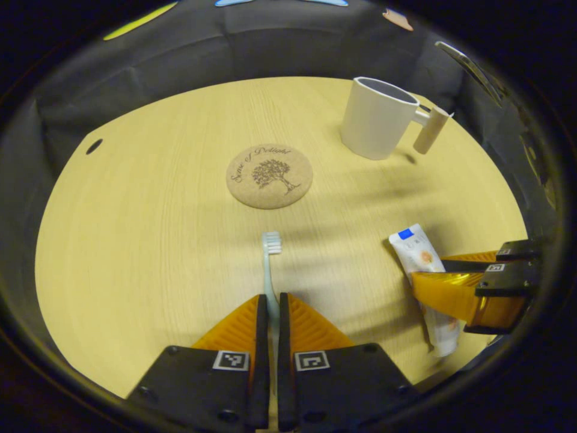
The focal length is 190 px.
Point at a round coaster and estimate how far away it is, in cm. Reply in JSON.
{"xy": [269, 175], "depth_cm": 19.2}
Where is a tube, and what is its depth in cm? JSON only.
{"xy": [410, 244], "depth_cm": 14.3}
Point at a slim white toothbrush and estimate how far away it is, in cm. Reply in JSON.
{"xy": [271, 239], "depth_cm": 16.6}
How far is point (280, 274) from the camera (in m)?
0.152
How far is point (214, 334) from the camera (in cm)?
8.6
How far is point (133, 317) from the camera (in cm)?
13.0
